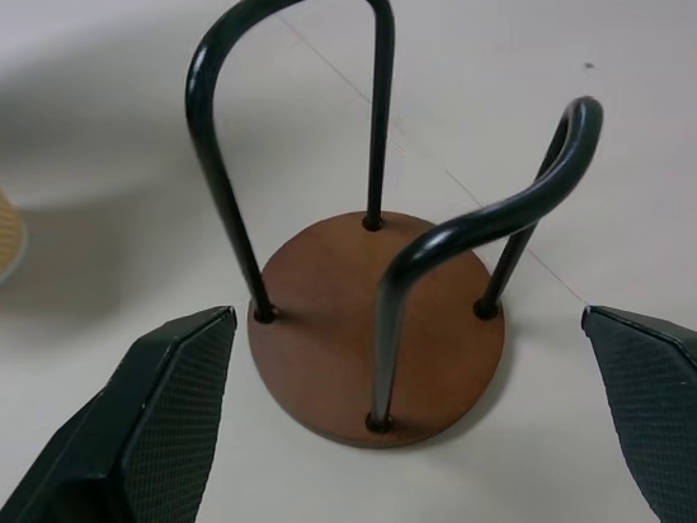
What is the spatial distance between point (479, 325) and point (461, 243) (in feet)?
0.40

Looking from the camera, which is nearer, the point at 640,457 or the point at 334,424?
the point at 640,457

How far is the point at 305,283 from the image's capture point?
215mm

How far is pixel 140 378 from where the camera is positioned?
0.224 ft

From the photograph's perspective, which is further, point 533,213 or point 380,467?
point 380,467

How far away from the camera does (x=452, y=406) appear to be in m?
0.19

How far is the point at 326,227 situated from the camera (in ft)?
0.76

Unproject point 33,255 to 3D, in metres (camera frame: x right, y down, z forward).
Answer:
(-0.147, -0.003, 0.235)

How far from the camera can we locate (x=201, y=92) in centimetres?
10.7

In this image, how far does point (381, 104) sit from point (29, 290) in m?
0.18

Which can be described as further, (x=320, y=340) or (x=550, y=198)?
(x=320, y=340)

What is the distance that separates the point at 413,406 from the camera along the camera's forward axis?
0.612 ft

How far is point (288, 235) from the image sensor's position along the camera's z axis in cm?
23.8

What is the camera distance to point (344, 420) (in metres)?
0.18

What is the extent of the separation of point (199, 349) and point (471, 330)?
0.14 metres

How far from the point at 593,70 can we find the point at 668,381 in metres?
0.28

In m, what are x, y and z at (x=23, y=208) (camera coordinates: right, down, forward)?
(-0.161, -0.026, 0.248)
